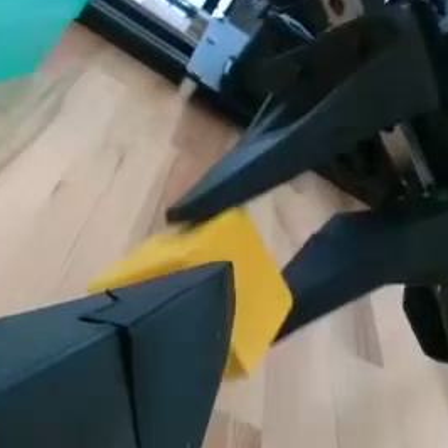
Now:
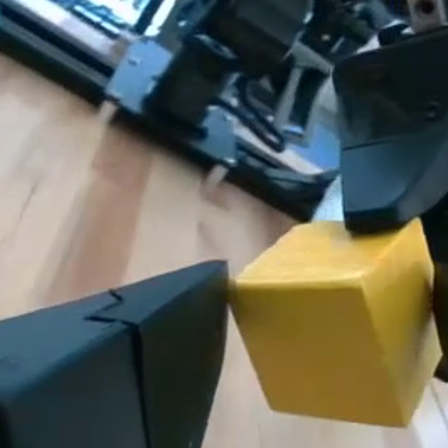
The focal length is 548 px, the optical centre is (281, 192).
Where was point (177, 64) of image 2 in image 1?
[254, 45]
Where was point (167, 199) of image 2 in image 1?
hidden
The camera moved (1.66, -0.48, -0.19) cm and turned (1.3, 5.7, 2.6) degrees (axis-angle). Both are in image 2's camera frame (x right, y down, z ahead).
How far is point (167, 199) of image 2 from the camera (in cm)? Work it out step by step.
In image 1: hidden, so can't triangulate
Depth by eye ≈ 41.0 cm
